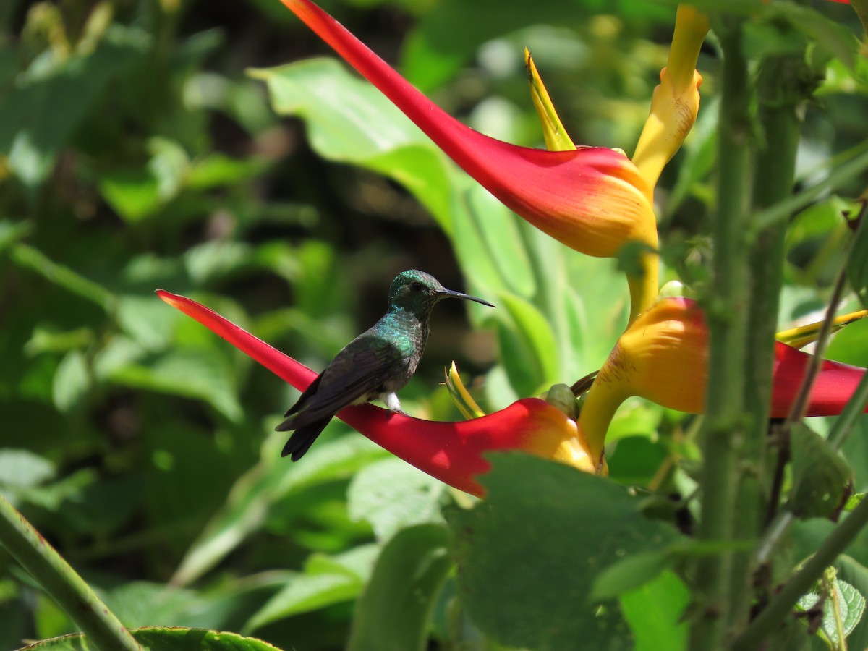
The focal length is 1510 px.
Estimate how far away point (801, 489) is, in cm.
39.1
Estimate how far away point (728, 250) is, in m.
0.38
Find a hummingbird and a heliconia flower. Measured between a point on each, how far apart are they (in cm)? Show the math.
Hummingbird: at (369, 361), depth ≈ 54.0 cm
Heliconia flower: at (424, 435), depth ≈ 46.6 cm
Gap across the image ≈ 2.9 cm
Depth gap = 54.0 − 46.6 = 7.4 cm
Total distance = √(gap across the image² + depth gap²) = √(2.9² + 7.4²) = 7.9 cm
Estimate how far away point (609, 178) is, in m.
0.44
